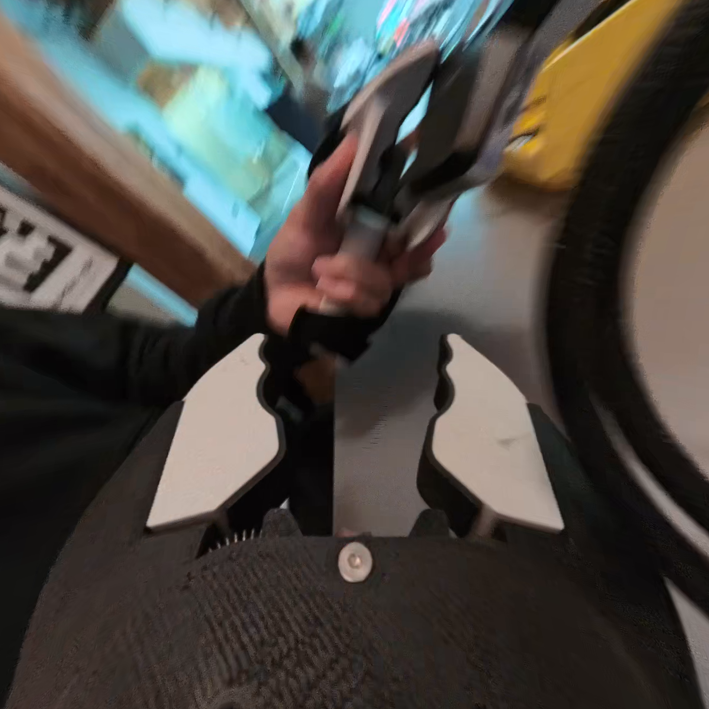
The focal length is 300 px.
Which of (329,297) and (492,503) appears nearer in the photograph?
(492,503)

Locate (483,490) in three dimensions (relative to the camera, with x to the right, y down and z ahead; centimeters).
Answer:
(2.8, 3.0, 6.5)

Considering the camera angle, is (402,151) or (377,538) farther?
(402,151)

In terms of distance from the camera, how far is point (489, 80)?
0.085 meters

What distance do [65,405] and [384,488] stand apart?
0.254m

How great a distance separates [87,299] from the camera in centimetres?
59.9

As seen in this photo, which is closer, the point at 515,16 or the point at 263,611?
the point at 263,611

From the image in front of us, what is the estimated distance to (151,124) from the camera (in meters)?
4.092

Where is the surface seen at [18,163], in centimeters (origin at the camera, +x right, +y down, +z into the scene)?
(-64.8, -36.8, 57.9)

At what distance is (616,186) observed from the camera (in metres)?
0.044

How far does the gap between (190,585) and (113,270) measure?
2.622 feet

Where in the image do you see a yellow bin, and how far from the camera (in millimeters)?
[577, 93], 208 millimeters

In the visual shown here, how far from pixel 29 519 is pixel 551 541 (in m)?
0.280

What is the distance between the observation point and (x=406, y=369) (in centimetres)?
24.8

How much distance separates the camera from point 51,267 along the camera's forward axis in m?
0.564

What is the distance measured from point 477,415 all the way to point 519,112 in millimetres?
92

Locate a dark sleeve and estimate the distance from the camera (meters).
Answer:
(114, 363), 0.320 meters

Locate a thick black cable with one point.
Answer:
[570,305]

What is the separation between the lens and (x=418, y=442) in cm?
20.1

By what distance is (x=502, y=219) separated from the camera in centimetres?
29.5
